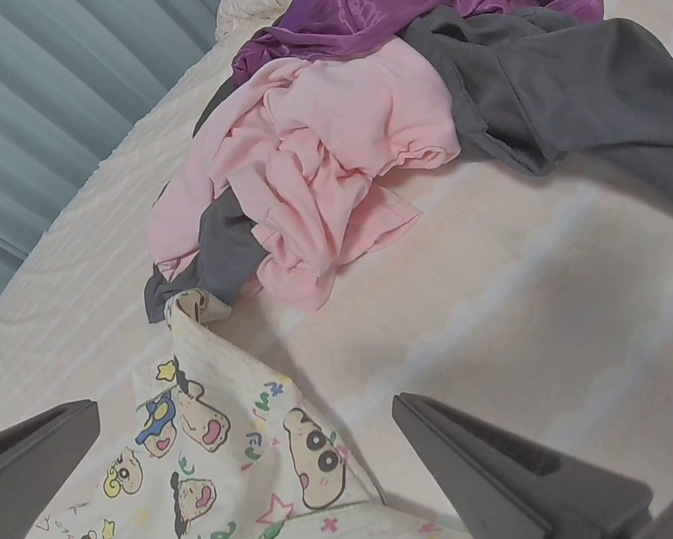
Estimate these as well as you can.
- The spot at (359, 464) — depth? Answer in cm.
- Approx. 16.8 cm.
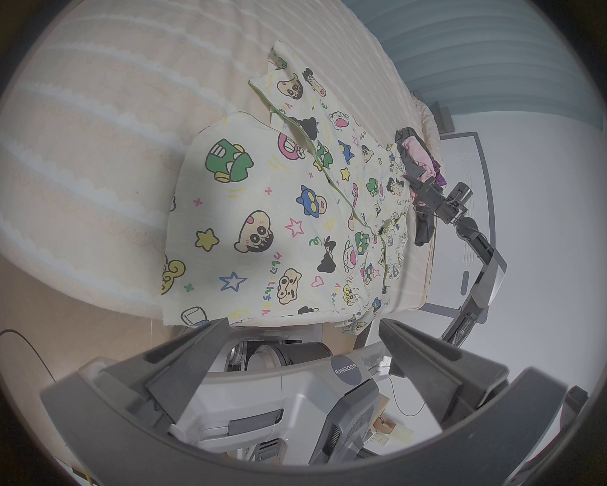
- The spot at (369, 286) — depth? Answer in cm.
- Approx. 37.2 cm.
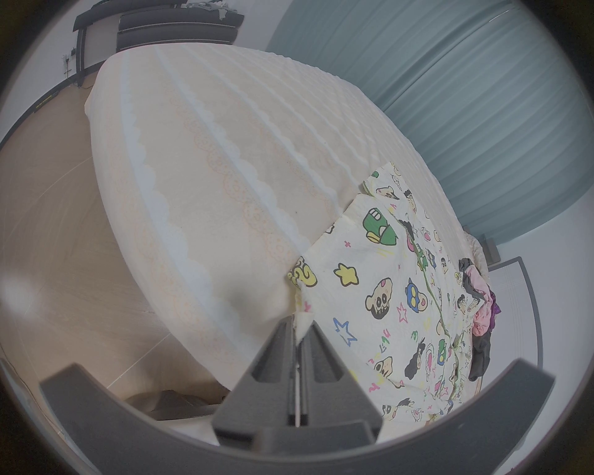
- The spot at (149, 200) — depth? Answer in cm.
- Approx. 8.9 cm.
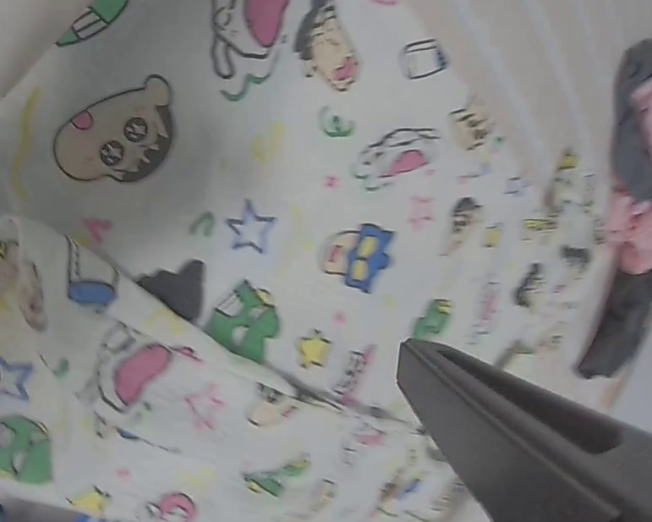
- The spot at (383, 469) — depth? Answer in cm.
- Approx. 38.1 cm.
